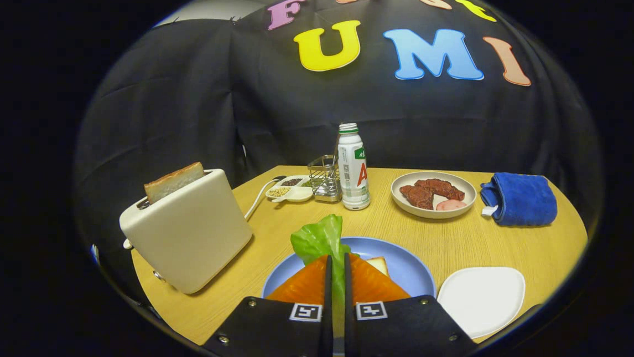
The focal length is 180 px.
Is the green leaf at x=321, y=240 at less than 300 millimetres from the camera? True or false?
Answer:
true
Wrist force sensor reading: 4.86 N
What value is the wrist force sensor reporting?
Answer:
The wrist force sensor is reporting 4.86 N.
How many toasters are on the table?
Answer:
One toaster
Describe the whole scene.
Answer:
A gripper with orange fingertips holds a leafy green over a blue plate on a light wooden table. Around it are a white toaster with bread in it, a white bottle, a bowl of reddish-brown food, a white dish and a folded blue cloth. Behind the table hangs a black curtain with colorful letters on it.
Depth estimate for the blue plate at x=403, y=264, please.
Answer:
It's about 188 millimetres away.
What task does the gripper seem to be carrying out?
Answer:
Handling lettuce to prepare food
